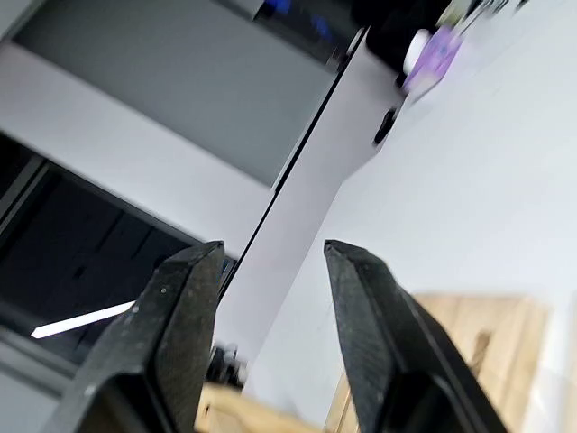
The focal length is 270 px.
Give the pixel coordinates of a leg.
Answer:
(243, 411)

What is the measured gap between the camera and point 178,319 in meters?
0.06

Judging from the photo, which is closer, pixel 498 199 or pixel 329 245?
pixel 329 245

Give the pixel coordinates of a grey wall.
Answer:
(181,91)

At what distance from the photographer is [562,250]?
0.713 feet

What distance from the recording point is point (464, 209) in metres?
0.35

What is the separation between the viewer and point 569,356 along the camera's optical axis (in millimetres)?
179

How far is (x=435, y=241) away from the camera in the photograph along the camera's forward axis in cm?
37.1

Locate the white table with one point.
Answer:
(469, 181)

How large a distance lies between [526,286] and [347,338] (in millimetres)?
242

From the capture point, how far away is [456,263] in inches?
12.46

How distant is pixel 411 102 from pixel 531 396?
805 mm

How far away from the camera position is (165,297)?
0.212ft

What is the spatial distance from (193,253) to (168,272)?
0.01m

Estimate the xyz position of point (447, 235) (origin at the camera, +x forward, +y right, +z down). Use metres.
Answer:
(0.354, 0.211, 0.005)

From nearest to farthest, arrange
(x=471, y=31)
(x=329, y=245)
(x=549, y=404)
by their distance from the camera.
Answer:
(x=329, y=245) → (x=549, y=404) → (x=471, y=31)

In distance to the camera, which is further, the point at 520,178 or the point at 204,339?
the point at 520,178

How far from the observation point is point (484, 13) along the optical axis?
2.000 feet

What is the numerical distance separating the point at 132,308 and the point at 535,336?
9.87 inches

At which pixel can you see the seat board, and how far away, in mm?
[517, 353], 188 mm

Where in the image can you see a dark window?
(72, 262)

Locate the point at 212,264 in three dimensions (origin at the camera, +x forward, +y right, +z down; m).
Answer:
(0.089, -0.023, 0.011)
